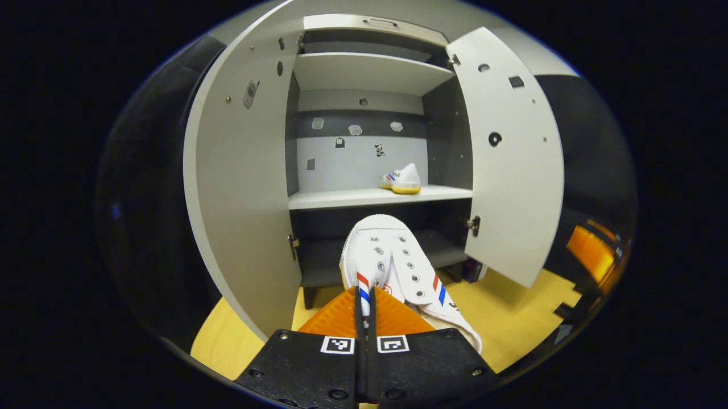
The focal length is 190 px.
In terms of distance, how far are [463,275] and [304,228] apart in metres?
0.541

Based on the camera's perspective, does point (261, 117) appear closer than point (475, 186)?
Yes

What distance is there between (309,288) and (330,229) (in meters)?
0.258

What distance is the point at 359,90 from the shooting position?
536mm

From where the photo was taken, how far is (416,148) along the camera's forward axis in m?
0.636

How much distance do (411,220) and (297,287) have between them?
0.482 m

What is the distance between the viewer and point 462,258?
0.406 metres

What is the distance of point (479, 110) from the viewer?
32.2 cm

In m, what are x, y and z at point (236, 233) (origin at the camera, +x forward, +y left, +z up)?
(0.138, 0.118, -0.029)

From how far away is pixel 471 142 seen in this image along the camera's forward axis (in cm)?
39.1

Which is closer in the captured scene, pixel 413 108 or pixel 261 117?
pixel 261 117

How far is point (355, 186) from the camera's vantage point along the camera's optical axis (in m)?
0.634

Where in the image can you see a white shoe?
(392, 264)

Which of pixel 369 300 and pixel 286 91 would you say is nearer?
pixel 369 300

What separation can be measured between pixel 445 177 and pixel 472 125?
231 millimetres

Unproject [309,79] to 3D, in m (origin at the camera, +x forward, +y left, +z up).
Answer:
(0.424, 0.171, 0.459)

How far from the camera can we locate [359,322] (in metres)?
0.083

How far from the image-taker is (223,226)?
0.117 metres

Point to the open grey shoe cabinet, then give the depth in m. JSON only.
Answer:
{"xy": [369, 74], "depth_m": 0.421}
